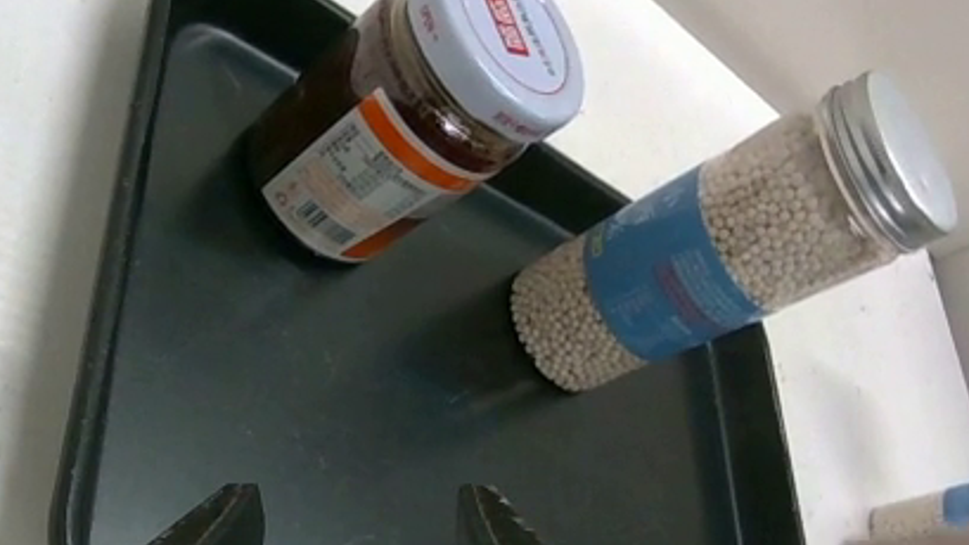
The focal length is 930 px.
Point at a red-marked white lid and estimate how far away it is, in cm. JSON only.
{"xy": [489, 31], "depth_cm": 24.6}
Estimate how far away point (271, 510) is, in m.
0.27
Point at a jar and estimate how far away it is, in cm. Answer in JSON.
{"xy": [458, 69], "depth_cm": 24.0}
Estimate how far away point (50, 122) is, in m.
0.26
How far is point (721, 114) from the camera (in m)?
0.60
